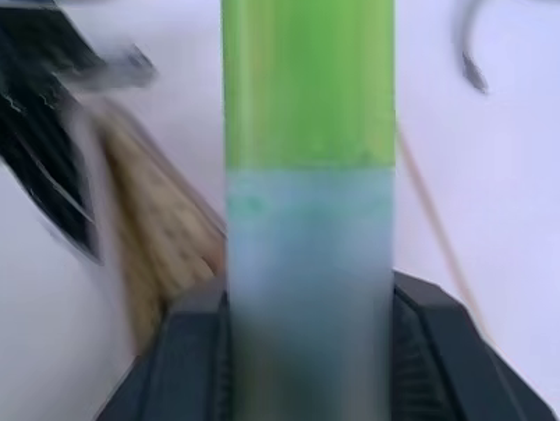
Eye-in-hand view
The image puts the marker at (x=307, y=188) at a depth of 8.0 cm.
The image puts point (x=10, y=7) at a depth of 16.9 cm.
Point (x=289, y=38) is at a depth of 8.1 cm.
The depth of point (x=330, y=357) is 8.0 cm.
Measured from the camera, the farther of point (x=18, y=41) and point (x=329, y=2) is point (x=18, y=41).
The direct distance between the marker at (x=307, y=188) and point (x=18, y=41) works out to 13.0 cm.
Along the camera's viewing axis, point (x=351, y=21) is 8.2 cm out.
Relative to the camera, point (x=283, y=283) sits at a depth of 8.0 cm.
